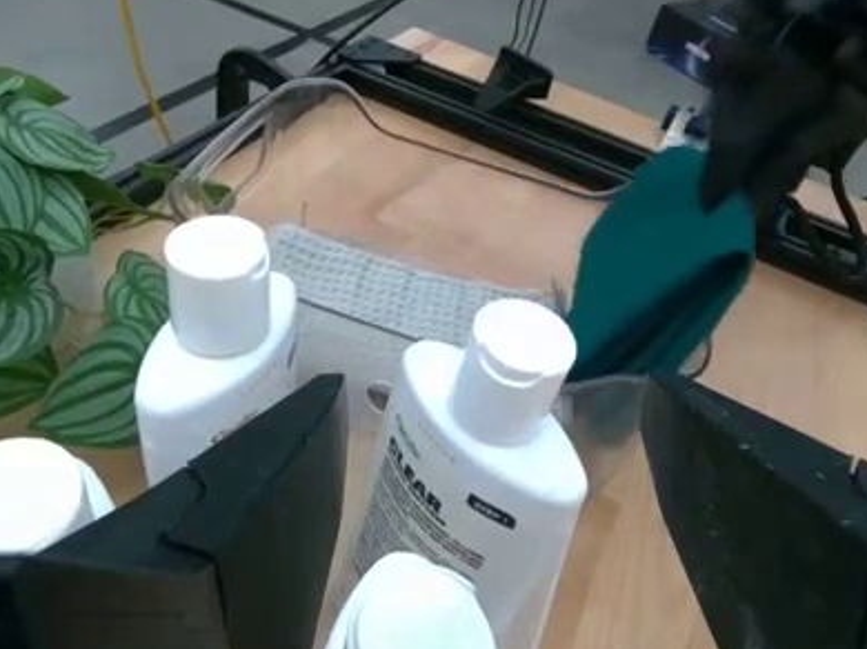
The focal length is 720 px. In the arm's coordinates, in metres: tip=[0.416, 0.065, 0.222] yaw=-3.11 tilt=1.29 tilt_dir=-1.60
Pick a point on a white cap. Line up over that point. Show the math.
White cap: at (218, 250)
Where the gripper would land: (433, 549)
Error right in the image ≈ -0.057 m
Error up in the image ≈ 0.075 m
Image right, in the arm's axes = (cos(yaw), sin(yaw)) = (cos(-3.11), sin(-3.11)) = (-1.000, -0.032)
Image up, in the arm's axes = (-sin(yaw), cos(yaw)) = (0.032, -1.000)
Move = error right × image right + error up × image up = -0.057 × (-1.000, -0.032) + 0.075 × (0.032, -1.000) = (0.059, -0.073) m
New position = tip + move = (0.416, 0.065) + (0.059, -0.073) = (0.475, -0.008) m
Distance to move = √(0.059² + (-0.073)²) = 0.094 m
Lined up to begin with (within 0.02 m)? 0.094 ≥ 0.02, so no
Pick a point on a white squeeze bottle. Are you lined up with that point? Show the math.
White squeeze bottle: at (479, 476)
Where the gripper would land: (433, 549)
Error right in the image ≈ 0.018 m
Error up in the image ≈ 0.042 m
Image right, in the arm's axes = (cos(yaw), sin(yaw)) = (cos(-3.11), sin(-3.11)) = (-1.000, -0.032)
Image up, in the arm's axes = (-sin(yaw), cos(yaw)) = (0.032, -1.000)
Move = error right × image right + error up × image up = 0.018 × (-1.000, -0.032) + 0.042 × (0.032, -1.000) = (-0.017, -0.043) m
New position = tip + move = (0.416, 0.065) + (-0.017, -0.043) = (0.399, 0.022) m
Distance to move = √((-0.017)² + (-0.043)²) = 0.046 m
Lined up (within 0.02 m)? 0.046 ≥ 0.02, so no
